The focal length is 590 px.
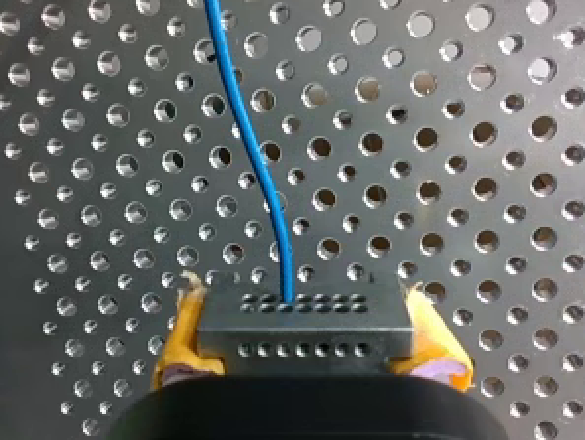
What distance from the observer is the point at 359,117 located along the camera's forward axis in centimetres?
22.4

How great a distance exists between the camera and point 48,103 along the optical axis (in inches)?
9.68

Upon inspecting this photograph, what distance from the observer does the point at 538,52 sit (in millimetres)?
208

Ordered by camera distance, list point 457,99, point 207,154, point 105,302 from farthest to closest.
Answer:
point 105,302 > point 207,154 > point 457,99

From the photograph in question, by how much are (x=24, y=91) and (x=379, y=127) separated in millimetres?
145

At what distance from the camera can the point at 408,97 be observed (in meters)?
0.219

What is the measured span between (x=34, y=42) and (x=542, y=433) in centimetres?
25.8

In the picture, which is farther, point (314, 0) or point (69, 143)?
point (69, 143)

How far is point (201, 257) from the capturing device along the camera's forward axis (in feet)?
0.815

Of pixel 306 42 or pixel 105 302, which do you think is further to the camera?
pixel 105 302

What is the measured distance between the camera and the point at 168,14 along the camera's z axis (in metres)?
0.228

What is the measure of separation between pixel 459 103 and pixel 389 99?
1.01 inches

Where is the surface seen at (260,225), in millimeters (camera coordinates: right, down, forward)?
(-13, 2, 241)

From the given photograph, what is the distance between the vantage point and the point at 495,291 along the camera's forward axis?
9.17 inches

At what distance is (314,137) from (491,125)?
65 mm

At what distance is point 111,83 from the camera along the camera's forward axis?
0.238 m

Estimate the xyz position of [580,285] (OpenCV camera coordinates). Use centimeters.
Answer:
(10.8, 2.4, 22.3)

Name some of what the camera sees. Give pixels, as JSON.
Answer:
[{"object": "blue cable", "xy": [255, 146]}, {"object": "dark connector block", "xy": [304, 324]}]
